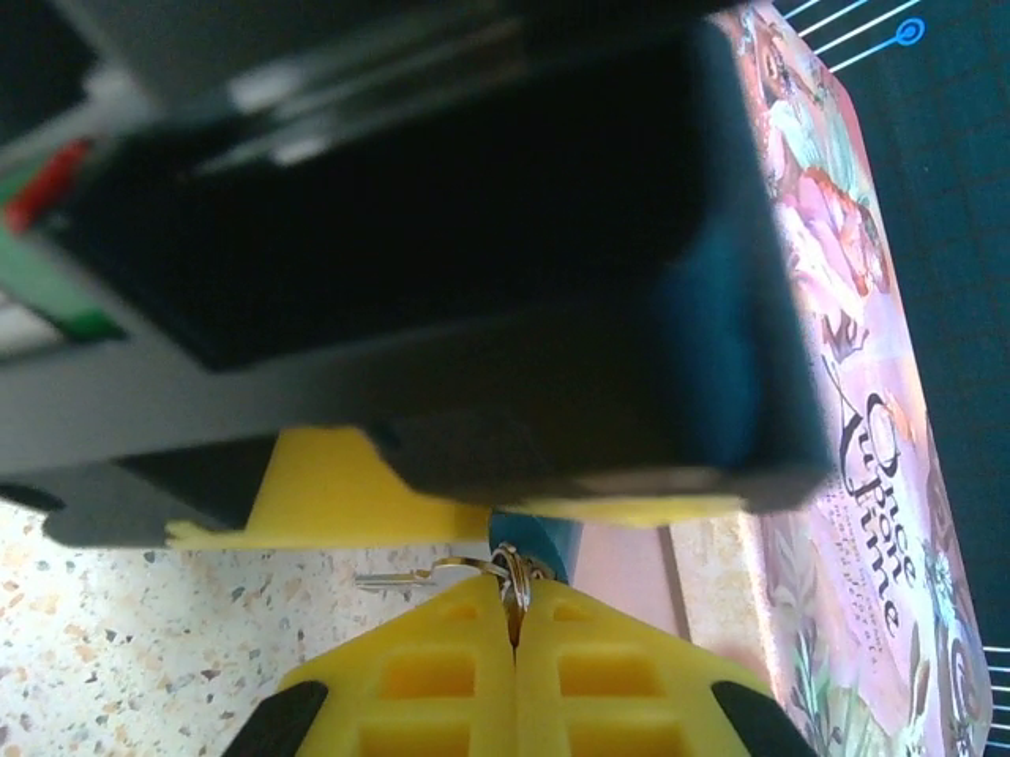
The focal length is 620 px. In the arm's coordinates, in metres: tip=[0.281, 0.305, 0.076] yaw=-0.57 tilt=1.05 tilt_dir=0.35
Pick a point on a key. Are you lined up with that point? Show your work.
Key: at (505, 571)
Where the gripper would land if lowered straight down: (304, 602)
Error right in the image ≈ -0.004 m
Error up in the image ≈ 0.006 m
Image right, in the arm's axes = (cos(yaw), sin(yaw)) = (cos(-0.57), sin(-0.57)) = (0.842, -0.540)
Image up, in the arm's axes = (-sin(yaw), cos(yaw)) = (0.540, 0.842)
Move = error right * image right + error up * image up = -0.004 * (0.842, -0.540) + 0.006 * (0.540, 0.842) = (0.000, 0.007) m
Target = tip + move = (0.281, 0.305) + (0.000, 0.007) = (0.281, 0.312) m
Length of the move = sqrt(0.000^2 + 0.007^2) = 0.007 m
Lined up (within 0.02 m)? 0.007 < 0.02, so yes
